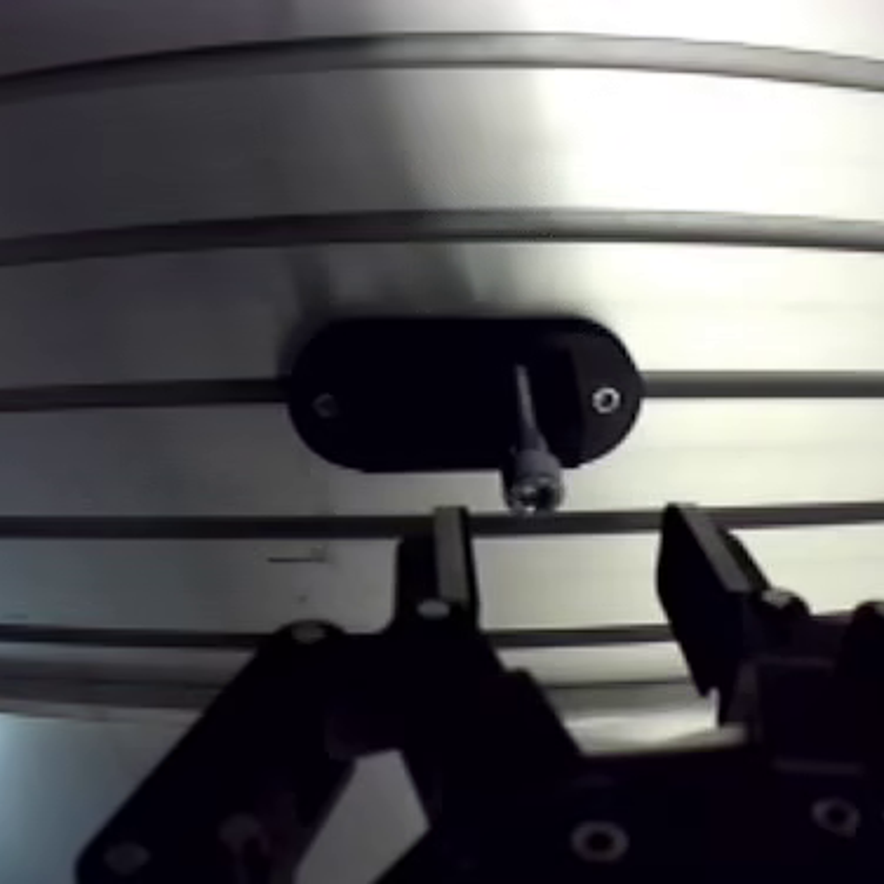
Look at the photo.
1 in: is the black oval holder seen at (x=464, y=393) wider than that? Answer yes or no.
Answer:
Yes.
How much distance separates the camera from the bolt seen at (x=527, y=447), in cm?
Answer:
23.2 cm.
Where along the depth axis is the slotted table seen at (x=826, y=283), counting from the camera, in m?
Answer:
Its depth is about 0.251 m.
